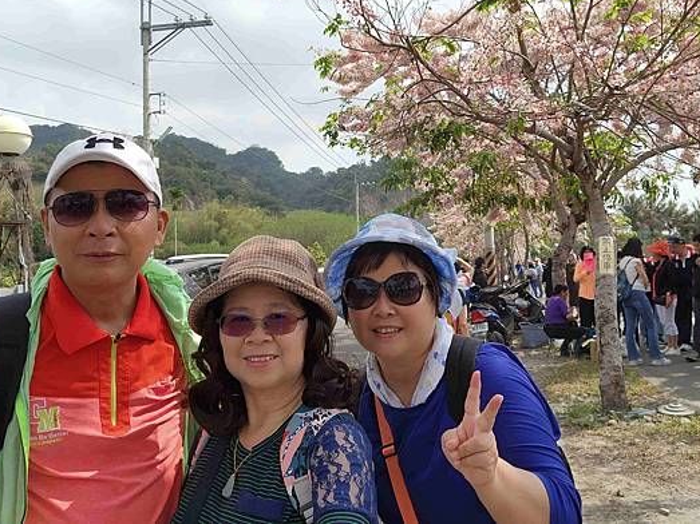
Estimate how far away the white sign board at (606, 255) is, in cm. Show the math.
Edge pixels: (605, 235), (607, 274)
Actual span ≈ 37.9 cm
Span in the image = √((607 - 605)² + (274 - 235)²) = 39 px
Focal length ≈ 690 px
Distance from the camera = focal length · actual span / span in the image = 690 · 37.9 / 39 = 670.5 cm
